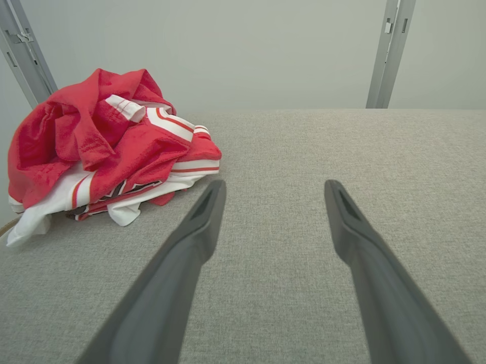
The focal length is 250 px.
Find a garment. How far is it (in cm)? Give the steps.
Location: (106, 147)
Opposite edges: (54, 92), (128, 224)
Size in pixels = √((128 - 54)² + (224 - 92)²) = 151 px
Physical size ≈ 14.4 cm
Depth = focal length · physical size / size in pixels = 250 · 14.4 / 151 = 23.8 cm
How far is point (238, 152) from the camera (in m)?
0.33
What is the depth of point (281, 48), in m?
0.68
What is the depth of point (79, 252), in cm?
21.9
